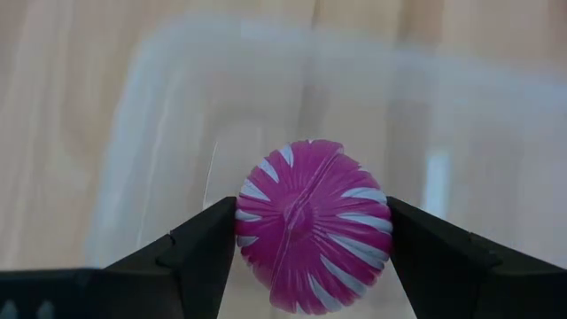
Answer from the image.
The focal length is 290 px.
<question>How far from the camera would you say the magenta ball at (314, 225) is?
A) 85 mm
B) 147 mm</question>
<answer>A) 85 mm</answer>
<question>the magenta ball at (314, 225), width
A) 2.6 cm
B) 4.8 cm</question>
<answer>B) 4.8 cm</answer>
